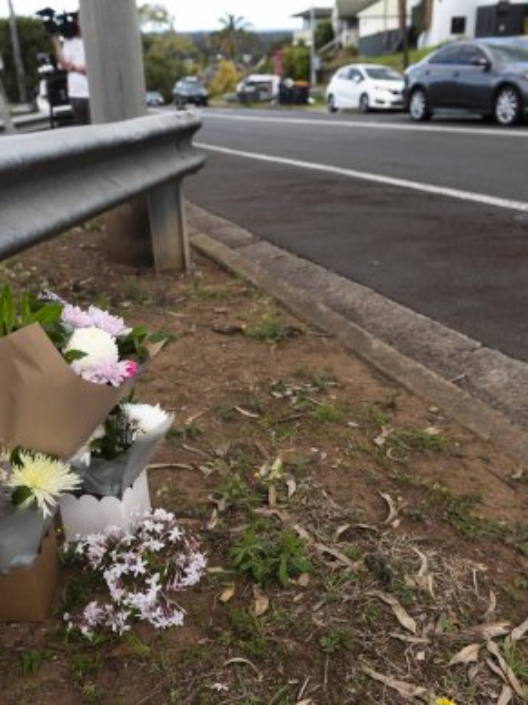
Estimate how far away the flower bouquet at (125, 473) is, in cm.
175.3
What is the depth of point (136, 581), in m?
1.74
